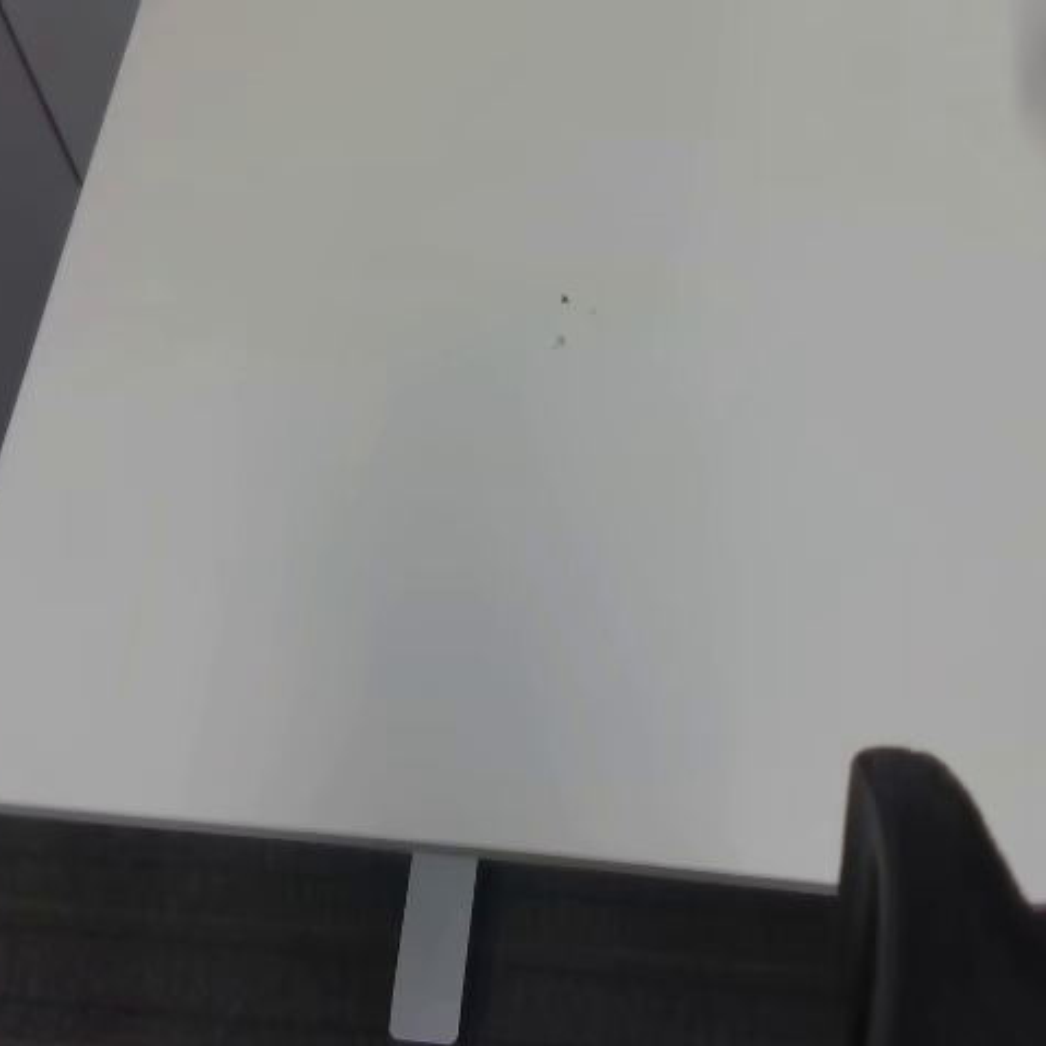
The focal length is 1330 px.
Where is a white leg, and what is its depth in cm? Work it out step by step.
Position in the image: (426, 1005)
Edge pixels: (400, 945), (465, 953)
Size in pixels = sqrt((465 - 400)^2 + (953 - 945)^2) = 65 px
True size: about 6.3 cm
Distance = focal length * true size / size in pixels = 1330 * 6.3 / 65 = 128.9 cm
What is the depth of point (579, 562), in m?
0.515
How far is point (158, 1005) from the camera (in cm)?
129.3
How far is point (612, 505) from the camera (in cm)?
52.5
